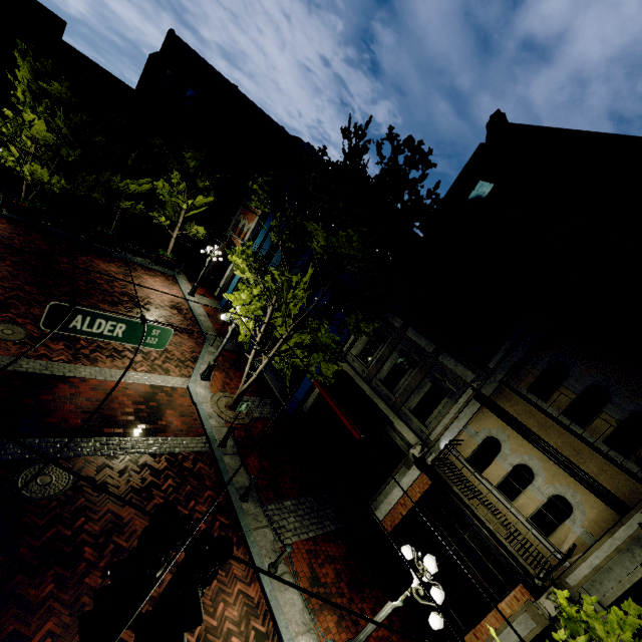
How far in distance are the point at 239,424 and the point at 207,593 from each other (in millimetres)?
5622

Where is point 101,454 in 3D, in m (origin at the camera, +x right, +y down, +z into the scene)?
(-5.72, 3.49, 8.38)

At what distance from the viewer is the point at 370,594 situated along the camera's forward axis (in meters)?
9.09

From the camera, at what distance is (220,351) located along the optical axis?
13195mm

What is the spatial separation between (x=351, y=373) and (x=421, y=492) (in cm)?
478

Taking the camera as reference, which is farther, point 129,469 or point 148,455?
point 148,455

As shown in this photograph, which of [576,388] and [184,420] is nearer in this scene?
[576,388]

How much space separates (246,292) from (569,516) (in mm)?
10987

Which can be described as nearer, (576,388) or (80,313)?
(80,313)

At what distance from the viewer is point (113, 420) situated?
373 inches

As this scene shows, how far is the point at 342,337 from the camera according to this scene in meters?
13.8

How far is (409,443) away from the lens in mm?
10727

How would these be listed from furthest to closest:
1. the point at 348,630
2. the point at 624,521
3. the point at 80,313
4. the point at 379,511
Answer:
the point at 379,511 → the point at 348,630 → the point at 624,521 → the point at 80,313

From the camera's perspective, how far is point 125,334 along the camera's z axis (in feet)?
17.1

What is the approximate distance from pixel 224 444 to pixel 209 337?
7510mm

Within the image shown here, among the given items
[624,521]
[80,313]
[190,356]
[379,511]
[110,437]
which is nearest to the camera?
[80,313]

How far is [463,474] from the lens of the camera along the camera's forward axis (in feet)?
31.9

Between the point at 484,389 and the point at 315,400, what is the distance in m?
7.04

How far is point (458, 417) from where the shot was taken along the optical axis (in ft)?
33.2

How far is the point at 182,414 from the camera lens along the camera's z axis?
1122 centimetres

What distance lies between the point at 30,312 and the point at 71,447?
20.8ft

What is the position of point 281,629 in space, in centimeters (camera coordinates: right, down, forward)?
(-87, 679, 706)

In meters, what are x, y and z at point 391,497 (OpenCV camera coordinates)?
(2.34, 5.82, 10.62)
